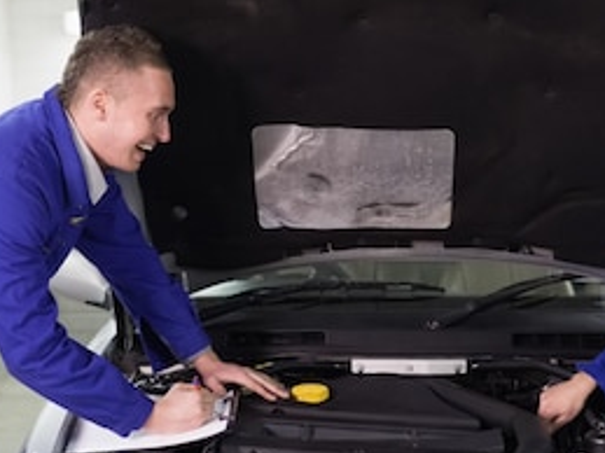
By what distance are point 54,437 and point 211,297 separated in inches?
33.0

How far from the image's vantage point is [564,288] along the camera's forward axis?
3036mm

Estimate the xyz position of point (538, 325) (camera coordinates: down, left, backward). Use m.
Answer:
(0.24, -0.57, -2.77)

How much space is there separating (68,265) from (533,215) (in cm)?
115

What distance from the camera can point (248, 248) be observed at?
3.04 meters

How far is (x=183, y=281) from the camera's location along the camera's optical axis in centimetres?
306

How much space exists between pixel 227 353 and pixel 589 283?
995mm

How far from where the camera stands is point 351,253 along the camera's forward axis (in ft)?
9.85

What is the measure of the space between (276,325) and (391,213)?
41cm

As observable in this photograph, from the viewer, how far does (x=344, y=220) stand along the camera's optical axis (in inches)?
117

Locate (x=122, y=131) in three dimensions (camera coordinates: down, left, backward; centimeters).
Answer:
(-19, 36, -242)

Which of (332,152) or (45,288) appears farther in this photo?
(332,152)

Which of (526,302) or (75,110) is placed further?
(526,302)

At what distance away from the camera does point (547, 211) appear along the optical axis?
9.60 ft

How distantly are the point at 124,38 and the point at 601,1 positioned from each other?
1.04m

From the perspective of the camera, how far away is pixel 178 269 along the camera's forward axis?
10.0ft

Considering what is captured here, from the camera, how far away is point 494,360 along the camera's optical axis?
2.71m

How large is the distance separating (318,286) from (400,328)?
1.06 feet

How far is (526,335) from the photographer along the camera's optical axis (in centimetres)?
274

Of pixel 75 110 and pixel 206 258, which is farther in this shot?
pixel 206 258

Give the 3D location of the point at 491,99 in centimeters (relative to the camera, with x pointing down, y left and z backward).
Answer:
(-31, -45, -275)
